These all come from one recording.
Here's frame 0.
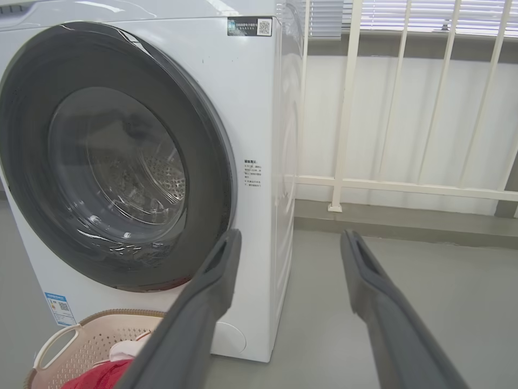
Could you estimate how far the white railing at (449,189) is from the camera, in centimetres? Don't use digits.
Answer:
one hundred twenty-two centimetres
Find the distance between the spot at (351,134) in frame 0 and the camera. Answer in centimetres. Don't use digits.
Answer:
one hundred thirty-four centimetres
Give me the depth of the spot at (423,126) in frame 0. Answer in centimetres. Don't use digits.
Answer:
one hundred twenty-four centimetres
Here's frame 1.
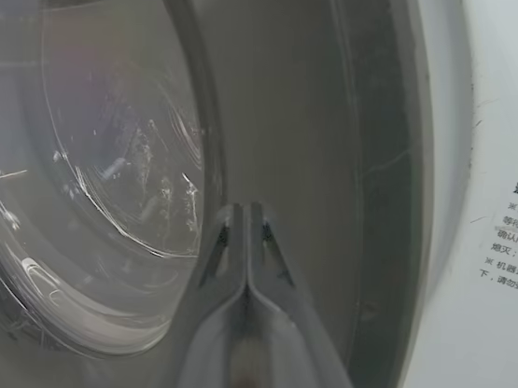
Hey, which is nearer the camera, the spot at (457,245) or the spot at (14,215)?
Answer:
the spot at (457,245)
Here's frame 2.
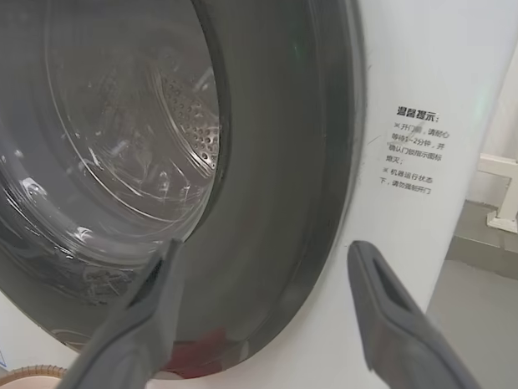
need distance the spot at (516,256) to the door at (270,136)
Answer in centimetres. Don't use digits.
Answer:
ninety-seven centimetres
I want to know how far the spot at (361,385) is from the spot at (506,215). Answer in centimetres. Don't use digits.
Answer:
ninety-four centimetres
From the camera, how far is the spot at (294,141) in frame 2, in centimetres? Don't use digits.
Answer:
twenty-three centimetres
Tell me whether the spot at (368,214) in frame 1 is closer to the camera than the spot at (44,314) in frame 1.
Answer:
yes
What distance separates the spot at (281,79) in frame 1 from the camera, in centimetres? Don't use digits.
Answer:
fifteen centimetres
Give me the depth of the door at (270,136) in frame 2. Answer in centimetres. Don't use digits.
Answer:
twenty-three centimetres
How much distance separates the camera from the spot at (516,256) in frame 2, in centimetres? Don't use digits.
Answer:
ninety-seven centimetres
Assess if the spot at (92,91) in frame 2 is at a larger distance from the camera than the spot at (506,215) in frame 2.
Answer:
no
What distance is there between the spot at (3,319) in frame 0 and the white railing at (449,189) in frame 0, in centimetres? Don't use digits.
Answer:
one hundred seventy-nine centimetres
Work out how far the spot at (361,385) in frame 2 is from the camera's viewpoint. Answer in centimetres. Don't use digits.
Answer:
thirty-one centimetres
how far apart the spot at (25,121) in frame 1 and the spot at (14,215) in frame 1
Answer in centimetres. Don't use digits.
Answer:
eight centimetres
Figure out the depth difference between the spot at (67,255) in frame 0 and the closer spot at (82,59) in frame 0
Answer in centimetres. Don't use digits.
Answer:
fourteen centimetres
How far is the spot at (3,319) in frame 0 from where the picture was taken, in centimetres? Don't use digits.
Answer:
seventy-nine centimetres
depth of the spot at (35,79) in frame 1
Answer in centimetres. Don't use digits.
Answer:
thirty-three centimetres
